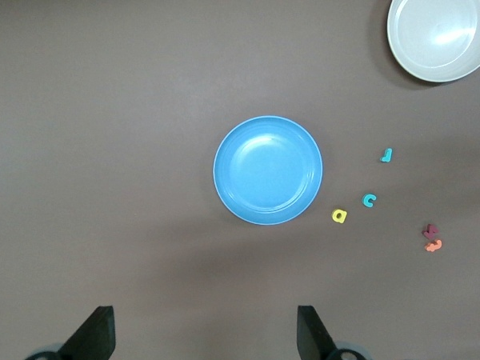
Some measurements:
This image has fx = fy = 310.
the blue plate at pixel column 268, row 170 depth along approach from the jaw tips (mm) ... 419
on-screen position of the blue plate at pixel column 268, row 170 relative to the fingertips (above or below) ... above
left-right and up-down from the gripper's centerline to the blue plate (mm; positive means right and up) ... +87, +72
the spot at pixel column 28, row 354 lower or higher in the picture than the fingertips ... lower
